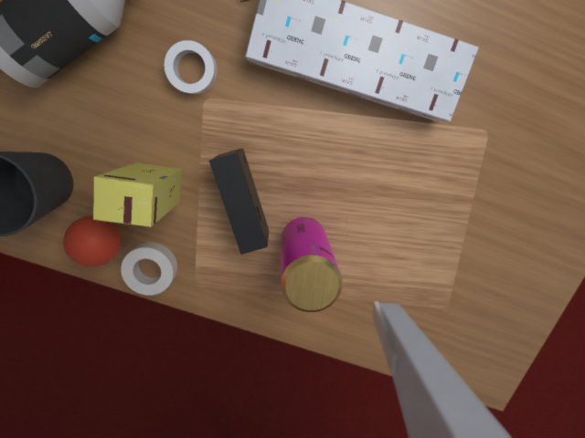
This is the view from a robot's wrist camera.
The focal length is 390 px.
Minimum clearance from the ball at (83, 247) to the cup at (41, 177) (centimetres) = 2.2
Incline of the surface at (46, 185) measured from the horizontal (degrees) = 84
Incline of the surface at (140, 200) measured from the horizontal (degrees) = 0
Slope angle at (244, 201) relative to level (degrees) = 0
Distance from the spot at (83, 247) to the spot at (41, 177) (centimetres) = 7.8
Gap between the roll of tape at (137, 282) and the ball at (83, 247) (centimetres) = 0.9
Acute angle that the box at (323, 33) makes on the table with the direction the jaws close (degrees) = 16
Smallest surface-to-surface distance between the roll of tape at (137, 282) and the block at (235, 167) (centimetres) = 8.8
